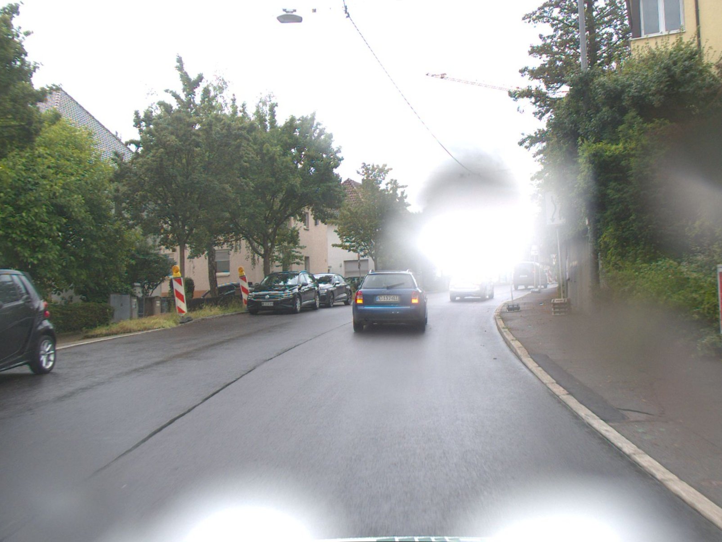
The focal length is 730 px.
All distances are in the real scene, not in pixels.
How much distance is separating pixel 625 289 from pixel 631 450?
24.3 ft

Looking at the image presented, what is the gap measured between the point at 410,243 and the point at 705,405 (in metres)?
51.3

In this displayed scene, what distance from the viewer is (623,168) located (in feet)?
48.0

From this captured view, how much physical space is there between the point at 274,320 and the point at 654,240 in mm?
11772

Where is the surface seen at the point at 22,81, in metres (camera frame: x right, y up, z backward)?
(-5.87, 3.13, -12.93)

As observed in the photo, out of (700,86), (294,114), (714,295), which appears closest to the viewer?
(714,295)

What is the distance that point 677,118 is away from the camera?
537 inches

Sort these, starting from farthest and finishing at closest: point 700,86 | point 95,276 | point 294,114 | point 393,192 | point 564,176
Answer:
point 393,192 → point 294,114 → point 95,276 → point 564,176 → point 700,86

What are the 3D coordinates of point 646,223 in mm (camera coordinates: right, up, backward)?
(5479, 863, -13751)

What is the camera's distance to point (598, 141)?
55.2 feet

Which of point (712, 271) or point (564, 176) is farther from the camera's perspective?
point (564, 176)

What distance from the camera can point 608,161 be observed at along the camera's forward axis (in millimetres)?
14342

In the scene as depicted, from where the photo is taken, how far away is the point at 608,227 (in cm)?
1496

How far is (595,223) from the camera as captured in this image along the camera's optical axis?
52.7 ft

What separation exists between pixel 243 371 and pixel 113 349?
5286 millimetres

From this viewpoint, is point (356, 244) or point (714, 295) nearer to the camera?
point (714, 295)

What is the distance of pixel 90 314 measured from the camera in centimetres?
2476

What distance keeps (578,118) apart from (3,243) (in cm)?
1553

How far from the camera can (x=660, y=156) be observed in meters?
13.7

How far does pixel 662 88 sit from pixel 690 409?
29.7 feet

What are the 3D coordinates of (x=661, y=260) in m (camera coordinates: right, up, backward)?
(5.57, 0.18, -13.26)

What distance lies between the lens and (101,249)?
2420 cm

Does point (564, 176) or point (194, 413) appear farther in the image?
point (564, 176)
